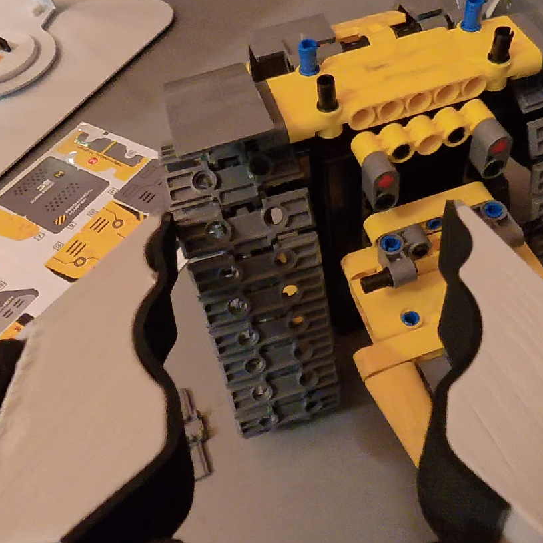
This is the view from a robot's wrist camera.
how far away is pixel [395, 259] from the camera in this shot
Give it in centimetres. 14.7 cm
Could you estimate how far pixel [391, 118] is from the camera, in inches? 5.4 in
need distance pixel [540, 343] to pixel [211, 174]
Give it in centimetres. 8.5 cm
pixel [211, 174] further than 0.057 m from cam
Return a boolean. True
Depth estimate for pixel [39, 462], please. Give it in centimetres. 7.3 cm
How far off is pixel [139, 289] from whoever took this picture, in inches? 4.1 in
